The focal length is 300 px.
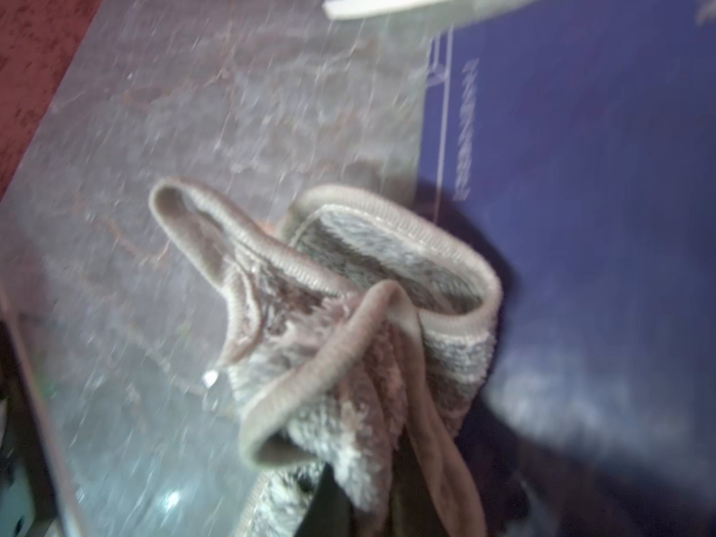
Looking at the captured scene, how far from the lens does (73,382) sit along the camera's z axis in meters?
0.22

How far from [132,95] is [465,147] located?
0.30 meters

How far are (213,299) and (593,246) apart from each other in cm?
17.1

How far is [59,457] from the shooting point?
0.692 ft

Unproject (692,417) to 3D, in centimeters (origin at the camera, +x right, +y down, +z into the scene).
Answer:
(7.9, 3.3, 6.7)

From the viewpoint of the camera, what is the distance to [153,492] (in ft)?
0.54

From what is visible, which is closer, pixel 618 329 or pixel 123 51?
pixel 618 329

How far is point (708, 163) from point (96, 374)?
12.15 inches

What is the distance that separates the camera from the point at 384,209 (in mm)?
86

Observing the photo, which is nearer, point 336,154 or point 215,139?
point 336,154

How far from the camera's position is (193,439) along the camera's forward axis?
0.16 m

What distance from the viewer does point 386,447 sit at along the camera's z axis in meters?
0.06

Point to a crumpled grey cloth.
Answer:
(344, 326)

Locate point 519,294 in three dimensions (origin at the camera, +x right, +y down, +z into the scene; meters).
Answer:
(0.049, 0.007, 0.088)

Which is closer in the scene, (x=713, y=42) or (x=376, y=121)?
(x=713, y=42)

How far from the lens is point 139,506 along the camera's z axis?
0.17 m

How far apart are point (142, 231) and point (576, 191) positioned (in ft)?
0.82

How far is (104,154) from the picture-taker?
26.9 centimetres
